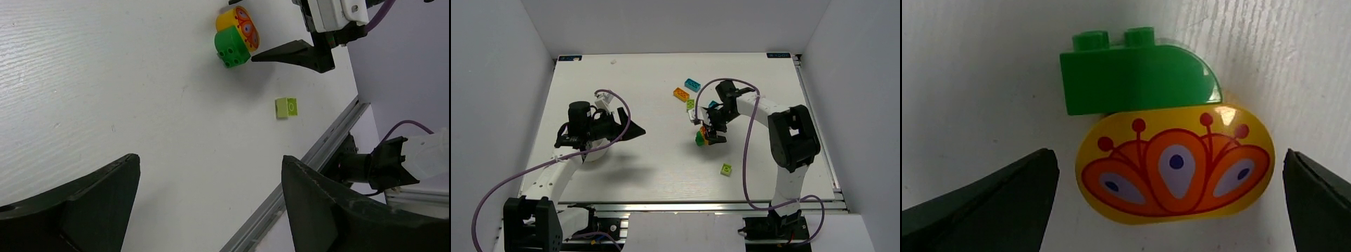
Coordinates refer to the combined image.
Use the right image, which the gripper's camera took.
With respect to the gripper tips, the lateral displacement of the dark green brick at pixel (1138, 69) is 0.8 centimeters left.
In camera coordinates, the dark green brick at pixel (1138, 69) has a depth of 12.8 centimeters.
